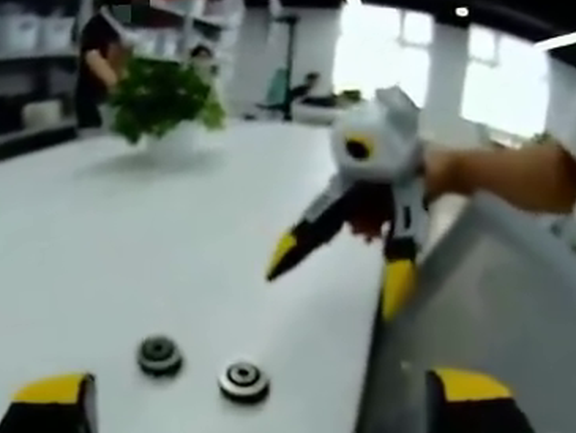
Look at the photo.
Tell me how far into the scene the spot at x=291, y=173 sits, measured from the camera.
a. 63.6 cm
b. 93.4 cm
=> b
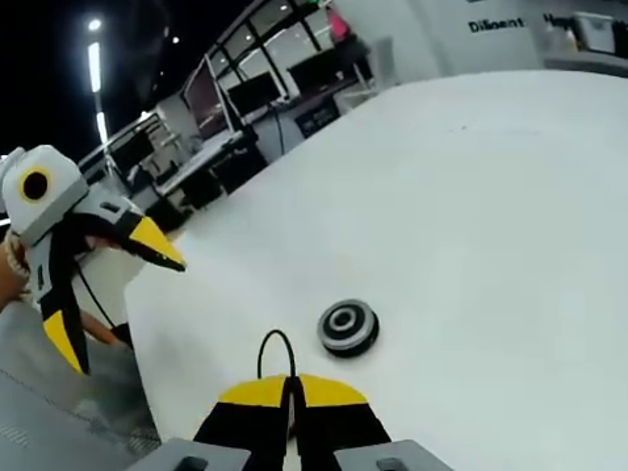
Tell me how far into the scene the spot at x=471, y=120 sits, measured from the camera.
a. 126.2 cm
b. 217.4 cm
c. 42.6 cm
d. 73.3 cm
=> c
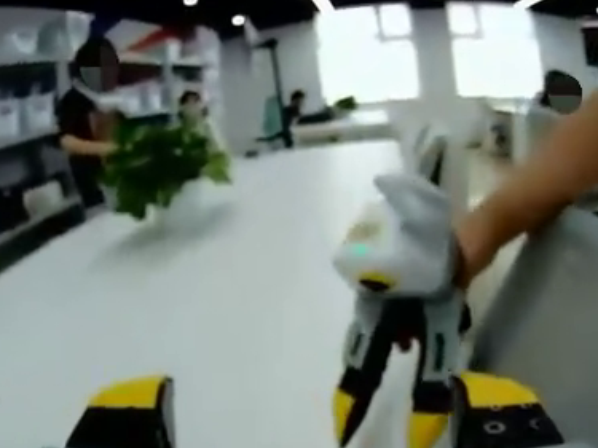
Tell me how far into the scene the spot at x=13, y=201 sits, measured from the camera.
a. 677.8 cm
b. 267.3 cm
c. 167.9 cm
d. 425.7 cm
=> c
